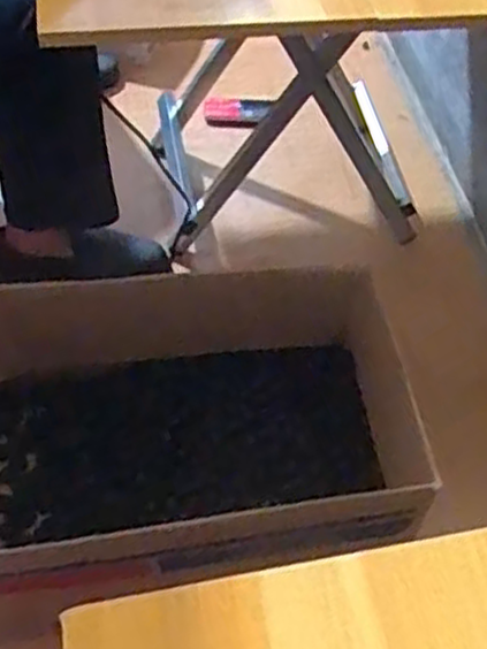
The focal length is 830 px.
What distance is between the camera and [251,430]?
3.265 feet

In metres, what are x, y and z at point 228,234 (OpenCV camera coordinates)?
(-0.023, -0.139, 1.274)

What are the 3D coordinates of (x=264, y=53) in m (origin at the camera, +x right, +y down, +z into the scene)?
(0.032, -0.426, 1.279)

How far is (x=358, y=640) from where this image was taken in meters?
0.407

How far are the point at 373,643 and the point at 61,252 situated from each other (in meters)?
0.870

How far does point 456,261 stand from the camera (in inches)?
48.58

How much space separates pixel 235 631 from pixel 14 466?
665mm

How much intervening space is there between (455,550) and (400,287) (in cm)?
84.6

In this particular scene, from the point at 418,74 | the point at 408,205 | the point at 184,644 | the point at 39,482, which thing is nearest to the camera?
the point at 184,644

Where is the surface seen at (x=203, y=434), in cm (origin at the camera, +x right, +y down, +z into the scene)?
(-4.6, 12.7, 99.3)

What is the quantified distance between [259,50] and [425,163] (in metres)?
0.366

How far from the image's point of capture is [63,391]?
1037 mm

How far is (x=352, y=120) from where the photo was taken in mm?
1418

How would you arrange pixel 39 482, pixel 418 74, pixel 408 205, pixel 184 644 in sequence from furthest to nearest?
pixel 418 74
pixel 408 205
pixel 39 482
pixel 184 644

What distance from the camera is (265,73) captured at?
131.0cm

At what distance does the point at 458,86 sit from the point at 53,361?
2.509 ft

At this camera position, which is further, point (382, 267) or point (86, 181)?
point (382, 267)

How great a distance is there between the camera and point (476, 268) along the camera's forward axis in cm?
122.5

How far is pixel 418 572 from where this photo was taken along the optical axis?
42.4 cm

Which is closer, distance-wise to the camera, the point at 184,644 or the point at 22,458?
the point at 184,644

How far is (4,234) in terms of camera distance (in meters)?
1.143

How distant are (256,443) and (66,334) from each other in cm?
25.6
